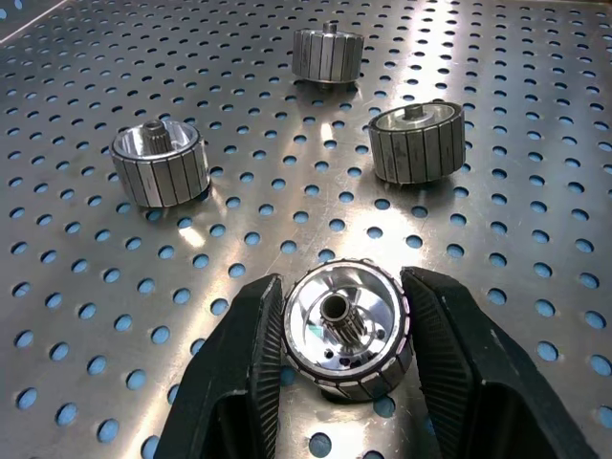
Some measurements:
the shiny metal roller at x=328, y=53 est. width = 0.04 m
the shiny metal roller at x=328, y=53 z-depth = 0.20 m
